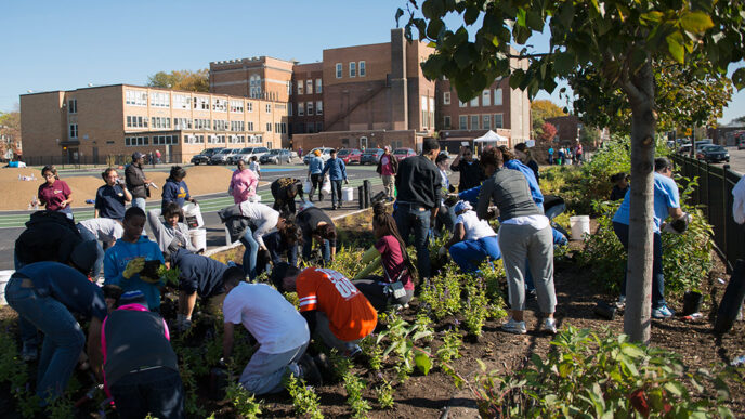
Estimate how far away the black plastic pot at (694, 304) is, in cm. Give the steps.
Edges: (691, 290), (691, 315)
Actual span: about 24.8 cm
Span in pixels = 315 - 290 = 25 px
Focal length: about 580 px
Depth = focal length * actual span / span in pixels = 580 * 24.8 / 25 = 575.4 cm
